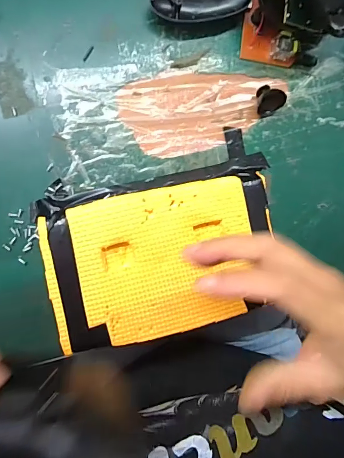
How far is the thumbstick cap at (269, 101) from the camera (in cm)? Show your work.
Opposite edges: (266, 84), (266, 117)
Physical span ≈ 2.9 cm
Apparent span = 117 − 84 = 33 px
Focal length ≈ 360 px
Distance = focal length × physical span / apparent span = 360 × 2.9 / 33 = 31.6 cm
